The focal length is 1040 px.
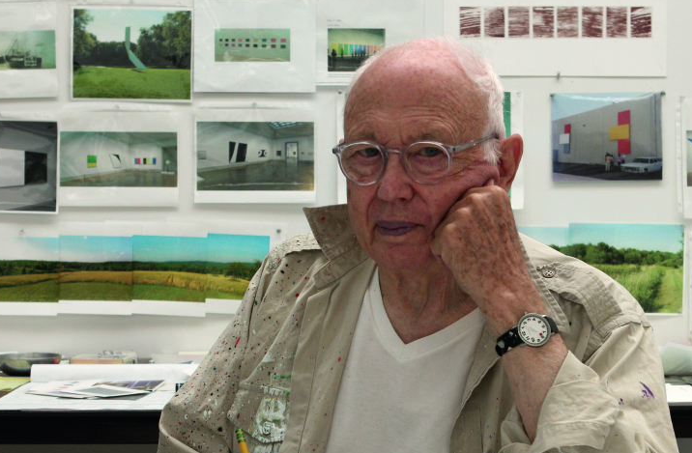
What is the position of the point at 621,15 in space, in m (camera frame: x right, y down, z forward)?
(0.69, -0.52, 2.62)

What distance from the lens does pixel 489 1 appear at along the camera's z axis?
264cm

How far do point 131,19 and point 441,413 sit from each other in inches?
65.7

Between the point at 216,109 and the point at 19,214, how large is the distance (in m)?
0.56

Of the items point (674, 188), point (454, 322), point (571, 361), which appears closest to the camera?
point (571, 361)

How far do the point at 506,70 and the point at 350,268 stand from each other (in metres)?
1.30

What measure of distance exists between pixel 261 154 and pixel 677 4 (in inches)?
43.5

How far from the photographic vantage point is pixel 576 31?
2.62m

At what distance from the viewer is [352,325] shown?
1.41 m

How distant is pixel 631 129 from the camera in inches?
103

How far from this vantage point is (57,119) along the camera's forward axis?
2688 mm

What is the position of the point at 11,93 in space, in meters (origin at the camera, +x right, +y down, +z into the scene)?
(-0.83, -0.32, 2.69)

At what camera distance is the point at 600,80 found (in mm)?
2622

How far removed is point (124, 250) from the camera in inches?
105

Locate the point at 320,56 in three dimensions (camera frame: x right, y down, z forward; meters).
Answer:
(-0.06, -0.42, 2.67)

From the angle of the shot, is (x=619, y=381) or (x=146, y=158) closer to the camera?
(x=619, y=381)

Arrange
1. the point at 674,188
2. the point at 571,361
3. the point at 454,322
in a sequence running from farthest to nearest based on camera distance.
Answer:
the point at 674,188 > the point at 454,322 > the point at 571,361

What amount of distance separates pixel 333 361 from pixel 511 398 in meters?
0.24

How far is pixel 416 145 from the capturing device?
132 cm

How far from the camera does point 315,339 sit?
139cm

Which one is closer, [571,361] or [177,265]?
[571,361]

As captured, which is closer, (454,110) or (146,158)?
(454,110)

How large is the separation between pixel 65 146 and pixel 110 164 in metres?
0.12
